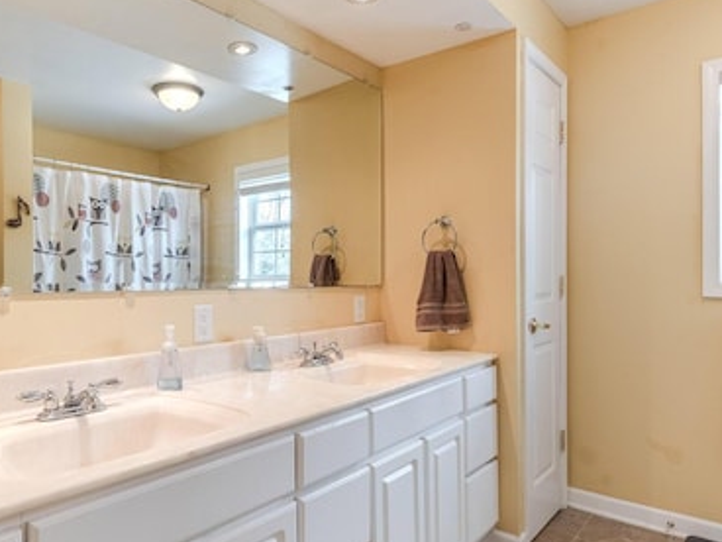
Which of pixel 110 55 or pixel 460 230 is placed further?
pixel 460 230

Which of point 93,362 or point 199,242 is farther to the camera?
point 199,242

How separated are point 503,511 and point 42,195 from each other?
2.12 metres

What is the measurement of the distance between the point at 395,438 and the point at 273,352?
2.00 ft

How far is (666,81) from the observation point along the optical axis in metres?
2.60

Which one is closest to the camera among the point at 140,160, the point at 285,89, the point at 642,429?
the point at 140,160

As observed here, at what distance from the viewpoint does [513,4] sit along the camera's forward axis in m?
2.23

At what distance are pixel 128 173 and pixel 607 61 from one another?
7.62 ft

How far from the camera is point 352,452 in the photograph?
4.75ft

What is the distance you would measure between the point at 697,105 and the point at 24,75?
2.65 m

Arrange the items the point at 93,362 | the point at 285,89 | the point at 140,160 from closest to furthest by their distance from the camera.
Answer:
the point at 93,362 → the point at 140,160 → the point at 285,89

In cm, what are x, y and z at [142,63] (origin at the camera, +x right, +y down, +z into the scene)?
(-70, -65, 162)

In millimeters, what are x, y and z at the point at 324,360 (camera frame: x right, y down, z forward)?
(-152, 349, 2047)

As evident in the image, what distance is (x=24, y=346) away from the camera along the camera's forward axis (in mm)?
1294

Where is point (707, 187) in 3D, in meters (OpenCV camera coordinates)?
(1.47, -0.36, 2.50)

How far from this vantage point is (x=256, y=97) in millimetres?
2044

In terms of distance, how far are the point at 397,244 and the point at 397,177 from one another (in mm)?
317

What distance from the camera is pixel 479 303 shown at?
2343mm

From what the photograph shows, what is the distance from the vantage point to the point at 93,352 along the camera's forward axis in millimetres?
1453

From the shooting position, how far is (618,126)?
272 centimetres

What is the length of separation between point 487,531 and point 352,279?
3.90 feet

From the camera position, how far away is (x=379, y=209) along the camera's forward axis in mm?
2602

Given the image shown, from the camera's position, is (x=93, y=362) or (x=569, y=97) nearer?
(x=93, y=362)
